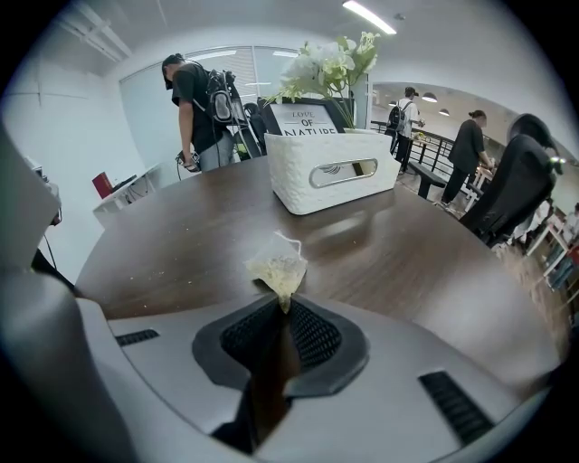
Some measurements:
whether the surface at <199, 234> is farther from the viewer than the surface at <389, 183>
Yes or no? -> No
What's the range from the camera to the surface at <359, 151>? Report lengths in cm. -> 16.3
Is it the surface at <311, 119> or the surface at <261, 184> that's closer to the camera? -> surface at <311, 119>
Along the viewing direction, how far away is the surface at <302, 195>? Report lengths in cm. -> 17.7
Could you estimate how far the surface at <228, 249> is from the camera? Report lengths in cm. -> 15.9
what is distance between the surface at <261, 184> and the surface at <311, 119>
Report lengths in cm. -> 16.6
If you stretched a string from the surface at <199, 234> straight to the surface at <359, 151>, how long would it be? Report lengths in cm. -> 26.1
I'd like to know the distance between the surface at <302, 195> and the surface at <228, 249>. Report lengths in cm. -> 11.7
